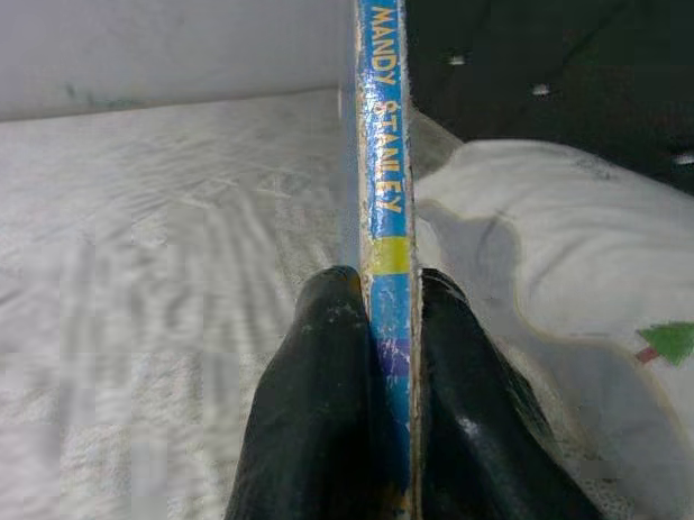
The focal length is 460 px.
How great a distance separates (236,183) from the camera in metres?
0.88

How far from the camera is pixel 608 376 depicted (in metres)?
0.41

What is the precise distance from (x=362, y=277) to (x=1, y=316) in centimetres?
69.6

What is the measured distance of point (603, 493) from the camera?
420 mm

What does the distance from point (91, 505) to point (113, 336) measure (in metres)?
0.21

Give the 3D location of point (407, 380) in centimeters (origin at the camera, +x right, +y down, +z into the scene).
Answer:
(0.9, 1.8, 6.6)

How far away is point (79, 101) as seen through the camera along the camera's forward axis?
1.18 meters

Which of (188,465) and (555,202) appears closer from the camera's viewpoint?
(188,465)

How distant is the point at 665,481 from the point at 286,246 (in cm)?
54.2

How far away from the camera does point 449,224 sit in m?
0.60

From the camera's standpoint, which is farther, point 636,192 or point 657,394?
point 636,192

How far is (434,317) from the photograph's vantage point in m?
0.07

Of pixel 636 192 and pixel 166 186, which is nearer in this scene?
pixel 636 192

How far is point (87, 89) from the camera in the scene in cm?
116.7

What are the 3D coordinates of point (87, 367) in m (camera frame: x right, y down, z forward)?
(-0.303, 0.126, 0.532)

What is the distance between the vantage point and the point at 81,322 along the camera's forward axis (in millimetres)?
589

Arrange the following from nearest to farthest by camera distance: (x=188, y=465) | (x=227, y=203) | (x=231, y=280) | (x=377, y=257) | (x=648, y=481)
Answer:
(x=377, y=257)
(x=648, y=481)
(x=188, y=465)
(x=231, y=280)
(x=227, y=203)

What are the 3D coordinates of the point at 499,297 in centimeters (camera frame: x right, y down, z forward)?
(17.3, 4.2, 51.6)

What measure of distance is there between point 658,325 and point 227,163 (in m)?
0.80

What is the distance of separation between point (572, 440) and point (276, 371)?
483mm

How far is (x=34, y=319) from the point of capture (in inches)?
23.32

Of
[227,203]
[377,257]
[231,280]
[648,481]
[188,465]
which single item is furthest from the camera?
[227,203]

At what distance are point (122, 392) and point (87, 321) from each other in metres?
0.14
